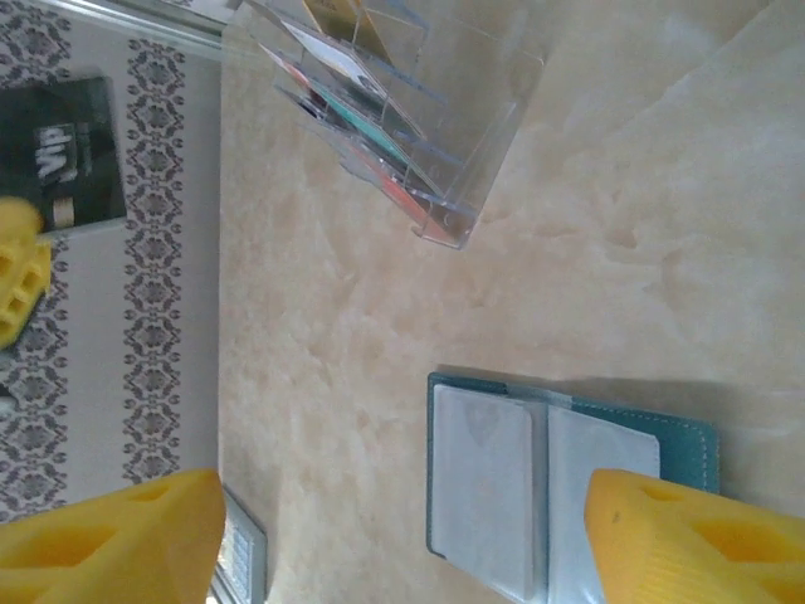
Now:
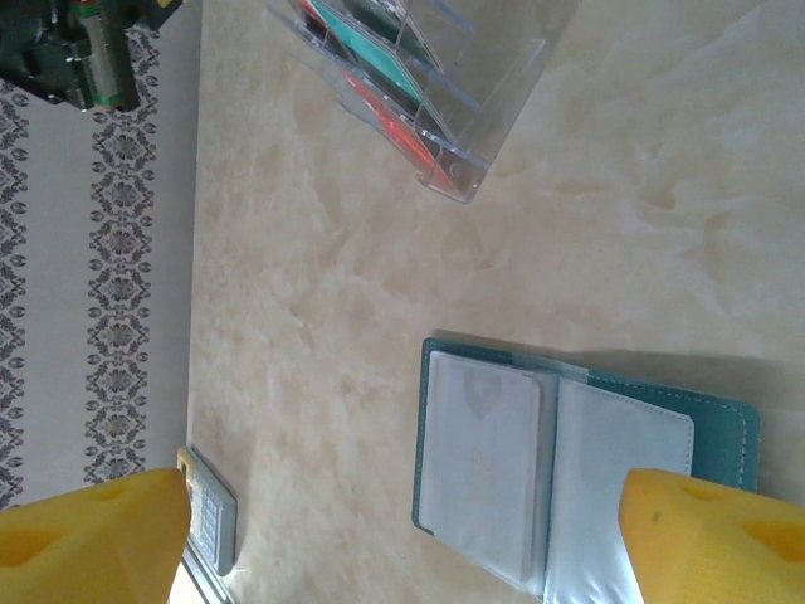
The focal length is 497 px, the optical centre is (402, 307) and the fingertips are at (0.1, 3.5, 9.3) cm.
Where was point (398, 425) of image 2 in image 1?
[410, 456]
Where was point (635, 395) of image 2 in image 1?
[611, 419]
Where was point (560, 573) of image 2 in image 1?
[560, 589]
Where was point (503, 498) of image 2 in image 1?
[505, 521]
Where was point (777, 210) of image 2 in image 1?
[720, 247]
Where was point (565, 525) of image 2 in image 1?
[561, 544]
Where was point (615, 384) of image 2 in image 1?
[595, 409]
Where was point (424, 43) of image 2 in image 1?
[406, 117]
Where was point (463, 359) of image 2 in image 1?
[463, 391]
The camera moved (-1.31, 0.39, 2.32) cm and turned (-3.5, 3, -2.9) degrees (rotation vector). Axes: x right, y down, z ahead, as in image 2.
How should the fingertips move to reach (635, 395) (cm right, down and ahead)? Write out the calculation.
Same point in image 1: (611, 419)
Lens distortion: small
Without the rotation = (611, 419) rotated by (3.5, -3, 2.9) degrees = (574, 395)
Shift in x = 574 - 635 = -61 px
Pixels from centre = 574 - 402 = 172 px
Depth = (focal length * move right - pixels from centre * move ahead) / shift = (497 * (-1.31) - 172 * 2.32) / (-61) = (-651.07 - 399.04) / (-61) = -1050.11 / (-61) = 17.2 cm
Right of the camera = (x - centre x) * depth / focal length = (635 - 402) * 17.2 / 497 = 8.1 cm
Down from the camera = (y - centre y) * depth / focal length = (395 - 307) * 17.2 / 497 = 3.0 cm
Offset = (right, down, depth) - fingertips = (8.1, 3.0, 17.2) - (0.1, 3.5, 9.3) = (8.0, -0.5, 7.9) cm
Would closing now pinch that exact spot? no
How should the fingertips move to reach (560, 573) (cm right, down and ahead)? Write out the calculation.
Same point in image 1: (560, 589)
Lens distortion: small
Without the rotation = (560, 589) rotated by (3.5, -3, 2.9) degrees = (514, 553)
Shift in x = 514 - 560 = -46 px
Pixels from centre = 514 - 402 = 112 px
Depth = (focal length * move right - pixels from centre * move ahead) / shift = (497 * (-1.31) - 112 * 2.32) / (-46) = (-651.07 - 259.84) / (-46) = -910.91 / (-46) = 19.8 cm
Right of the camera = (x - centre x) * depth / focal length = (560 - 402) * 19.8 / 497 = 6.3 cm
Down from the camera = (y - centre y) * depth / focal length = (573 - 307) * 19.8 / 497 = 10.6 cm
Offset = (right, down, depth) - fingertips = (6.3, 10.6, 19.8) - (0.1, 3.5, 9.3) = (6.2, 7.1, 10.5) cm
Would closing now pinch that exact spot? no
